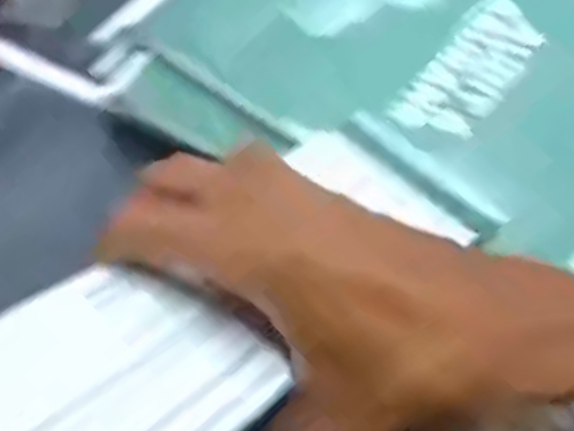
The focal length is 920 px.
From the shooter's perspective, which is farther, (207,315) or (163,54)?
(163,54)

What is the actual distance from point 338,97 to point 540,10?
0.15 metres

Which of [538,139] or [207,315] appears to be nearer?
[207,315]

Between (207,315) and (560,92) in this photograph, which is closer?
(207,315)

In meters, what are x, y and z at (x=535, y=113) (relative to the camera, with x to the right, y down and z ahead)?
(0.149, -0.064, 0.609)

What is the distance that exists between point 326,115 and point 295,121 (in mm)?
19

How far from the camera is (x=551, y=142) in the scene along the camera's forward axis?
0.60m

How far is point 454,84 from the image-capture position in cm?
60.8

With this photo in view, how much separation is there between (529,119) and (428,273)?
0.34 meters

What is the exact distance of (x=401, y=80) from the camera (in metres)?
0.60

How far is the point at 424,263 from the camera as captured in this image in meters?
0.30

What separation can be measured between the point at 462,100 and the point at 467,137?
26 millimetres

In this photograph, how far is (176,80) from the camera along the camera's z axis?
1.937ft

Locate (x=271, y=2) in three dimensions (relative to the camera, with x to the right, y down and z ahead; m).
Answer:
(-0.012, -0.146, 0.637)

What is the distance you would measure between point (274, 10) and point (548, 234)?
22.5 cm

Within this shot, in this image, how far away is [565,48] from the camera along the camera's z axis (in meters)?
0.63

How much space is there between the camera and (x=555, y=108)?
612 millimetres

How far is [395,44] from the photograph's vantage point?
61.0 centimetres

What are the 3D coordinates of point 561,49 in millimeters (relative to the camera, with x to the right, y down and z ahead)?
(170, -106, 628)

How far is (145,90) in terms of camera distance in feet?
1.90

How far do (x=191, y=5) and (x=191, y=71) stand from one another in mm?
56
